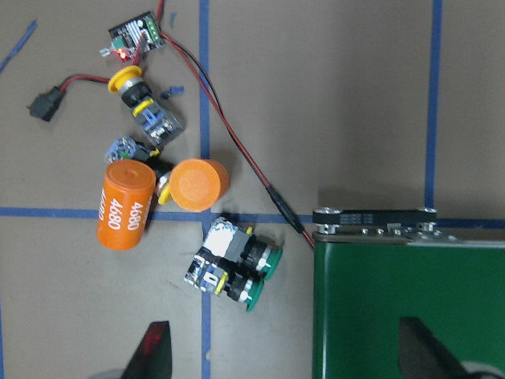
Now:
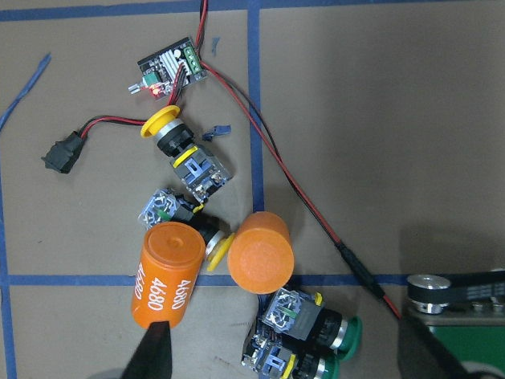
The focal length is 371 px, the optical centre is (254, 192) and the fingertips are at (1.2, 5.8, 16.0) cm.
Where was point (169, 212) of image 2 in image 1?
[130, 154]
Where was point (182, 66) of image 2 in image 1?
[144, 34]
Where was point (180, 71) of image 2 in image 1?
[142, 38]
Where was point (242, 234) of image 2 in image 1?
[181, 164]
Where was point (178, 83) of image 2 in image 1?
[140, 48]
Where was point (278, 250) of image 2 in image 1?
[208, 177]
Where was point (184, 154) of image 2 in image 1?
[141, 104]
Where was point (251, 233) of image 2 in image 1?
[188, 164]
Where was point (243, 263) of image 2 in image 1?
[181, 187]
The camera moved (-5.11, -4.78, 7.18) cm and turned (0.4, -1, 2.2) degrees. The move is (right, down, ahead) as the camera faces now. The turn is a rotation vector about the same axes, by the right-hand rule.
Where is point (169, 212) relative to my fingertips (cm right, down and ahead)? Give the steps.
In image 1: (130, 154)
Lens distortion: small
Corrected for the turn = (130, 154) rotated by (-0.4, 1, -2.2) degrees = (136, 161)
Shift in y = 161 - 212 = -51 px
Pixels from centre = 161 - 192 = -31 px
Depth = (focal length * move down - pixels from centre * move ahead) / shift = (371 * (-4.78) - (-31) * 7.18) / (-51) = (-1773.38 - (-222.58)) / (-51) = -1550.8 / (-51) = 30.4 cm
Right of the camera = (x - centre x) * depth / focal length = (169 - 254) * 30.4 / 371 = -7.0 cm
Down from the camera = (y - centre y) * depth / focal length = (212 - 192) * 30.4 / 371 = 1.6 cm
From the fingertips = (right, down, depth) - fingertips = (-7.0, 1.6, 30.4) - (1.2, 5.8, 16.0) = (-8.2, -4.2, 14.4) cm
If I closed now, would that point be between the fingertips? no
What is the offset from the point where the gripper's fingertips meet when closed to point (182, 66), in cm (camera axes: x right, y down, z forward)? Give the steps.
In image 1: (144, 34)
Lens distortion: small
Corrected for the turn = (144, 34) rotated by (-0.4, 1, -2.2) degrees = (145, 42)
Shift in x = 145 - 182 = -37 px
Pixels from centre = 145 - 254 = -109 px
Depth = (focal length * move right - pixels from centre * move ahead) / shift = (371 * (-5.11) - (-109) * 7.18) / (-37) = (-1895.81 - (-782.62)) / (-37) = -1113.19 / (-37) = 30.1 cm
Right of the camera = (x - centre x) * depth / focal length = (182 - 254) * 30.1 / 371 = -5.8 cm
Down from the camera = (y - centre y) * depth / focal length = (66 - 192) * 30.1 / 371 = -10.2 cm
From the fingertips = (right, down, depth) - fingertips = (-5.8, -10.2, 30.1) - (1.2, 5.8, 16.0) = (-7.0, -16.0, 14.1) cm
If I closed now, would that point be between the fingertips? no
